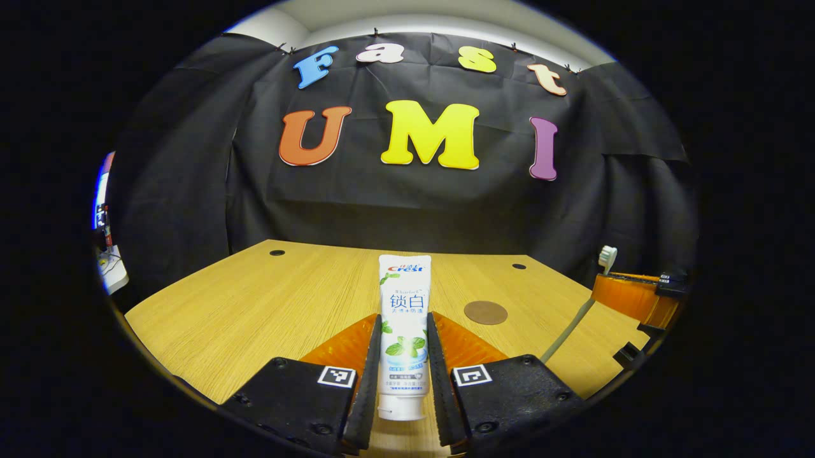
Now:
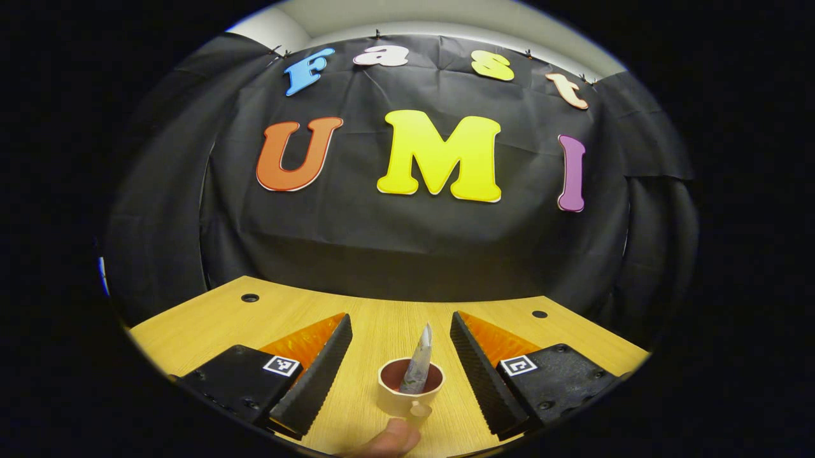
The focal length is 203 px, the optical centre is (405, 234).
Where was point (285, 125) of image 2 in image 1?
[302, 113]
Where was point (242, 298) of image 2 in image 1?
[270, 253]
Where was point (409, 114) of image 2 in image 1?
[405, 103]
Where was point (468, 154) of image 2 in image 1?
[452, 133]
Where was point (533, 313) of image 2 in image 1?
[513, 265]
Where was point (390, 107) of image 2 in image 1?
[389, 98]
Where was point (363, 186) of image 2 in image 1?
[370, 159]
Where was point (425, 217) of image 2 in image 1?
[419, 181]
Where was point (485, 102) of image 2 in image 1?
[468, 92]
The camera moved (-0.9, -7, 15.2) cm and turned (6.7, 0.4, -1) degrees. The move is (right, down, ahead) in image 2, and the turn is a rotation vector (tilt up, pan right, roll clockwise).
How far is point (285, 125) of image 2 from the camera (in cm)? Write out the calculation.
Match in image 1: (302, 113)
Lens distortion: too large to triangulate
Depth by eye ≈ 49.6 cm
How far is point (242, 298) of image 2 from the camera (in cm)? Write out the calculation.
Match in image 1: (270, 253)
Lens distortion: too large to triangulate
Depth by eye ≈ 37.4 cm
